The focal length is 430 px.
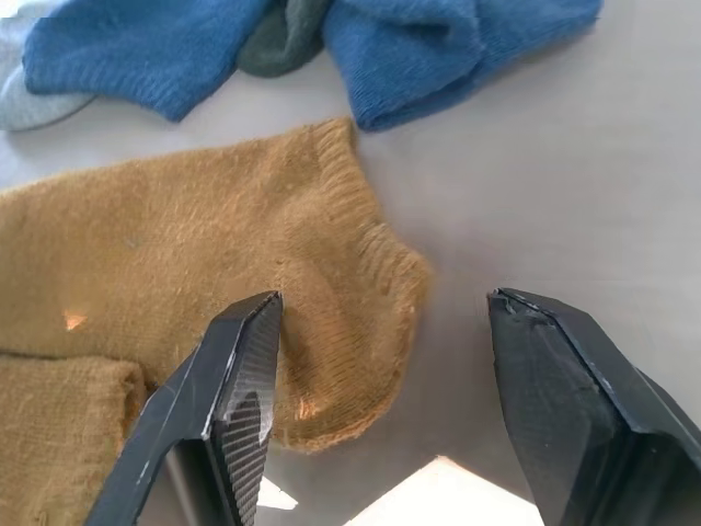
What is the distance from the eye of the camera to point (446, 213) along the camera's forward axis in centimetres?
11.5

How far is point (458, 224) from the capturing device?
0.370 ft

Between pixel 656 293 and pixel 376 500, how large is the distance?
7.5 centimetres

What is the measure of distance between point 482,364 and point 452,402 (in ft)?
0.035

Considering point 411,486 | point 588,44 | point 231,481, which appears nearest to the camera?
point 231,481

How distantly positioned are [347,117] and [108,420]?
0.102 m

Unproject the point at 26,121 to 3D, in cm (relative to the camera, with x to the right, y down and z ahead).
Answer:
(-14.8, -6.6, 19.9)

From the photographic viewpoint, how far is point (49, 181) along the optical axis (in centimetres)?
14.3

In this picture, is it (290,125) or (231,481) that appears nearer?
(231,481)

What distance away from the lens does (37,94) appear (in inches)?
7.49

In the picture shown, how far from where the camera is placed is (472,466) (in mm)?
88

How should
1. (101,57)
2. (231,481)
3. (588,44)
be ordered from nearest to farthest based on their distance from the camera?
(231,481), (588,44), (101,57)

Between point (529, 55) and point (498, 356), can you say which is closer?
point (498, 356)

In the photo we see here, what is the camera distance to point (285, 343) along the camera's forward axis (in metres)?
0.100

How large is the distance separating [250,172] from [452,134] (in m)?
0.061

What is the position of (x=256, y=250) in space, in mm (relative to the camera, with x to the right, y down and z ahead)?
(-23, -3, 116)

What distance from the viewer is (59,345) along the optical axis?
122 millimetres

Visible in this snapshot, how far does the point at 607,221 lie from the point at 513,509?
6.9 centimetres

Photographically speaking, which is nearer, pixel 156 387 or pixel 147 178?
pixel 156 387

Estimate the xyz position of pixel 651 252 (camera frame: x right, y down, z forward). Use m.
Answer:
(0.071, -0.002, 0.098)

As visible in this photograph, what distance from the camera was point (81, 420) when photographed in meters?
0.104

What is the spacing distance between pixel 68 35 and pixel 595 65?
0.209m

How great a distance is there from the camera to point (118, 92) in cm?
17.8
